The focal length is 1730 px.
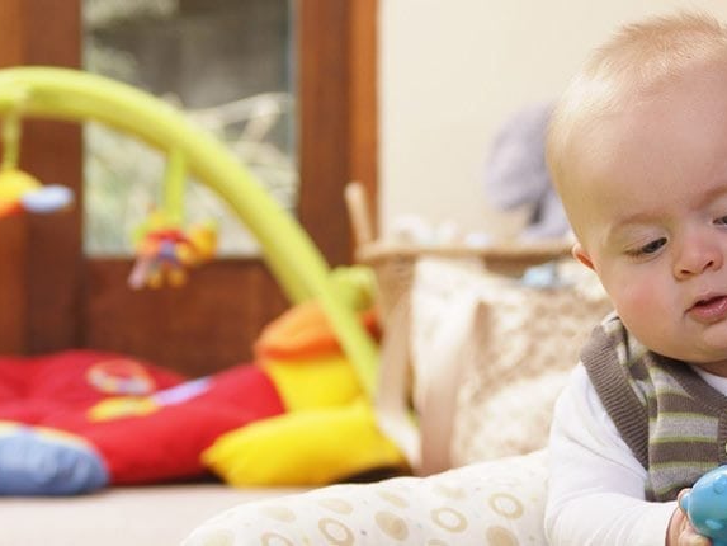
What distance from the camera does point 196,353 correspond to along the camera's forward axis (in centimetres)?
332

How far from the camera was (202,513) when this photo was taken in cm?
227

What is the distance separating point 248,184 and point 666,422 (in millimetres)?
1871

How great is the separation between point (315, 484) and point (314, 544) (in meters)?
1.55

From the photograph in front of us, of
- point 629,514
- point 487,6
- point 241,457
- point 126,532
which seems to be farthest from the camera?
point 487,6

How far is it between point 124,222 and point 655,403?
2374 millimetres

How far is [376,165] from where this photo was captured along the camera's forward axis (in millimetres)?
3156

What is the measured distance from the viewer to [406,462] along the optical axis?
2.60 m

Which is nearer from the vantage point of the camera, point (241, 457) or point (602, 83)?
point (602, 83)

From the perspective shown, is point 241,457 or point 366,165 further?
point 366,165

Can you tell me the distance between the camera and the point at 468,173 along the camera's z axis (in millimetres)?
3067

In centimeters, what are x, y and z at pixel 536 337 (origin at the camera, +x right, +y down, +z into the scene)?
(23, 9, 229)

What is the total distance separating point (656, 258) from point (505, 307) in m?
1.33

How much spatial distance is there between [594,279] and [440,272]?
0.35m

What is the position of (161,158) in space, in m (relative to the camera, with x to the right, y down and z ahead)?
(-0.38, -0.22, 3.33)

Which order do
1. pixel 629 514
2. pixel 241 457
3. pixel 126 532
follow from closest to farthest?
1. pixel 629 514
2. pixel 126 532
3. pixel 241 457

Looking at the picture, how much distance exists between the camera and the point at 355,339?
8.98 ft

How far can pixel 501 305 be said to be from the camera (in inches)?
90.7

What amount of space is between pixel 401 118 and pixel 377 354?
522 mm

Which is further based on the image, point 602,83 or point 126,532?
point 126,532

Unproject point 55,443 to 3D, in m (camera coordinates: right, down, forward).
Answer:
(-0.43, 0.24, 2.48)

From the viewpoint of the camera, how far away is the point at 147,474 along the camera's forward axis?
2.60 metres

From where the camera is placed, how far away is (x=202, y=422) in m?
2.65
